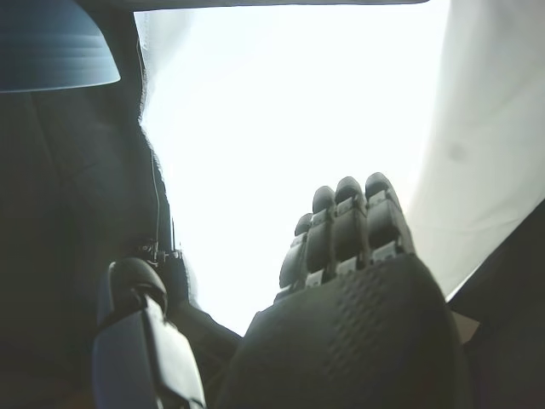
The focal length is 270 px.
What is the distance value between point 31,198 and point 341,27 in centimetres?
57.4

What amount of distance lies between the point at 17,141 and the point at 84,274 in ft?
0.996

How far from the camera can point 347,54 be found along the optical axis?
26.1 cm

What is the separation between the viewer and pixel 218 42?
0.332 meters

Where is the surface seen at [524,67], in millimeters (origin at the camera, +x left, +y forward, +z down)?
(-171, 186, -102)

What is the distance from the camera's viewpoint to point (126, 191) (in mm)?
523

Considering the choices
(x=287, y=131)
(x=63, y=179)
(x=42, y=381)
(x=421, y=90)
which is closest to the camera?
(x=421, y=90)

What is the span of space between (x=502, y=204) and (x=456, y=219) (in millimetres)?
41

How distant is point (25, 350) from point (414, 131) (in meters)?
0.879

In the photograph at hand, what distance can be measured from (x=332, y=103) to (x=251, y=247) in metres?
0.311

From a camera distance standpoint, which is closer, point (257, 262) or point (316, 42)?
point (316, 42)

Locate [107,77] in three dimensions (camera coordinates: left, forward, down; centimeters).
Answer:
(14.1, 20.1, -10.1)

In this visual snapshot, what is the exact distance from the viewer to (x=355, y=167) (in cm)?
31.3

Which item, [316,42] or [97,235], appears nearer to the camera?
[316,42]

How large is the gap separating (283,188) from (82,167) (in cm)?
38.3

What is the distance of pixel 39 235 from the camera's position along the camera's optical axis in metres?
0.490

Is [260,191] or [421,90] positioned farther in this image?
[260,191]

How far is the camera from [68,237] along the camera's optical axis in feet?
1.718

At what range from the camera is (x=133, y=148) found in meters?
0.486

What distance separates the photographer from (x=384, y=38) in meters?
0.238

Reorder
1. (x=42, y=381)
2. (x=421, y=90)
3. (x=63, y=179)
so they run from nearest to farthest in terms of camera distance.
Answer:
(x=421, y=90) → (x=63, y=179) → (x=42, y=381)

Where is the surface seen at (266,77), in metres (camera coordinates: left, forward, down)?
(0.028, 0.321, -0.157)

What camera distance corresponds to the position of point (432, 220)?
11.20 inches
